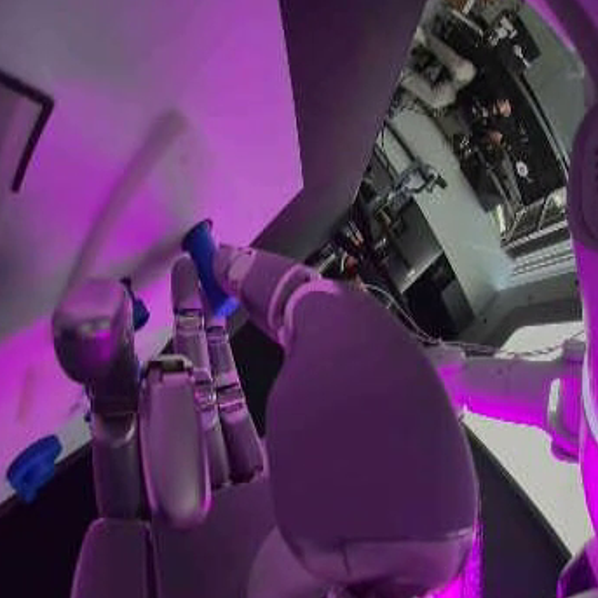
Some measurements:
- The spot at (295,110) nearer to the lens than the spot at (417,243)? (yes/no)
- yes
- What's the depth of the spot at (278,222) in this frame? Give it in mm.
- ~251 millimetres
- How far into the scene is the spot at (208,220), counting from the camera? Give it in mm.
- ~133 millimetres
- Range to the spot at (110,239)? Give it in mm.
- ~76 millimetres
